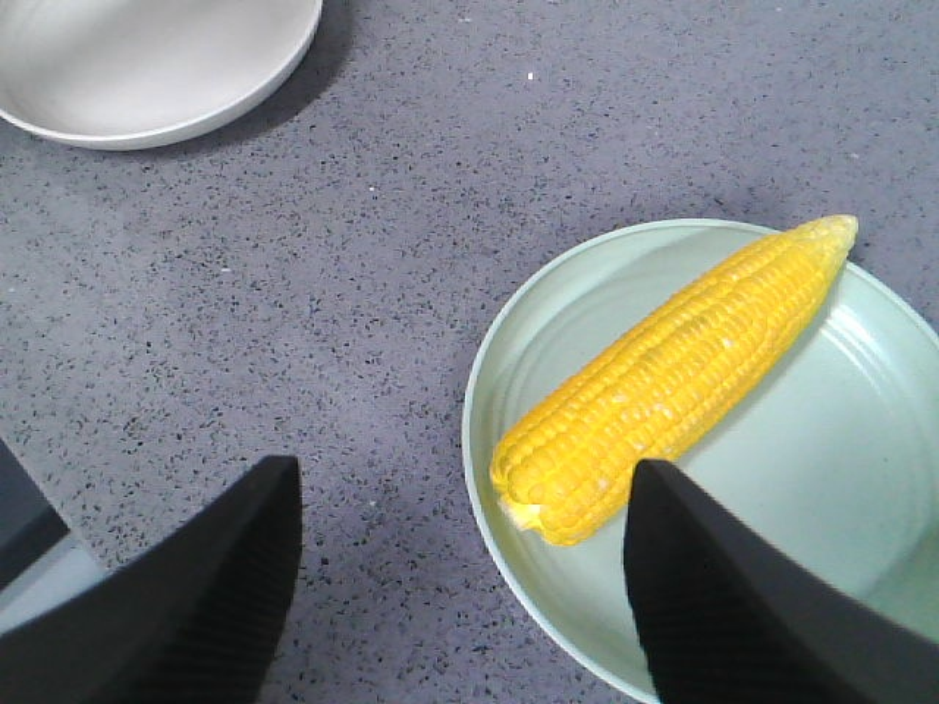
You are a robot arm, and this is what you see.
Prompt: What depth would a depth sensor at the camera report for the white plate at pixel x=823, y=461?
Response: 289 mm

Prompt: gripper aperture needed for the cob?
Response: 46 mm

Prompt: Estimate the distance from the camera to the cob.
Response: 258 mm

